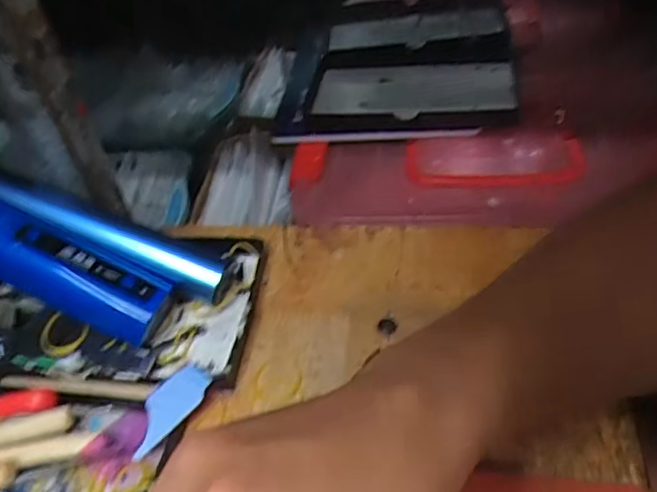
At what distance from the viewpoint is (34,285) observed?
1.045 feet

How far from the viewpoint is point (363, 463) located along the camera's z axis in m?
0.184

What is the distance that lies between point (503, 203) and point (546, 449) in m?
0.213

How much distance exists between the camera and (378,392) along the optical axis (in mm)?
213

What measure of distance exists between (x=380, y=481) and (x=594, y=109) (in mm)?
416

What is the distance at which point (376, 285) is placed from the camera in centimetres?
35.9

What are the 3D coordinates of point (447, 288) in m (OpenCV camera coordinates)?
(0.069, 0.025, 0.349)

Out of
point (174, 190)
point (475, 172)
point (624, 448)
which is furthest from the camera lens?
point (174, 190)

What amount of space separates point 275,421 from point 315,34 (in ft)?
1.512

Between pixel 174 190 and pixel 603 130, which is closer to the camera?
pixel 603 130

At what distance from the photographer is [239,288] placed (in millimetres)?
362

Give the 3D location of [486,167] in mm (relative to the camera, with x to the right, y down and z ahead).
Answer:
(121, -60, 463)

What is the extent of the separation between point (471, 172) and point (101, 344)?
0.292 meters

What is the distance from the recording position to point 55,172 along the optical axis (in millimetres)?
342

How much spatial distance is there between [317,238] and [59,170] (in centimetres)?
16.1

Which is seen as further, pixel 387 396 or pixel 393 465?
pixel 387 396

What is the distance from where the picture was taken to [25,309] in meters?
0.345

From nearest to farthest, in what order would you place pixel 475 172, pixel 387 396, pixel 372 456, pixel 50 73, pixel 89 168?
pixel 372 456, pixel 387 396, pixel 50 73, pixel 89 168, pixel 475 172

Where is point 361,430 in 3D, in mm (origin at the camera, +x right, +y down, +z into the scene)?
(11, 60, 195)

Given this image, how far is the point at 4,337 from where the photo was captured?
0.335 meters

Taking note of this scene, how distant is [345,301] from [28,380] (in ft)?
0.588

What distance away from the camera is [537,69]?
0.510 m
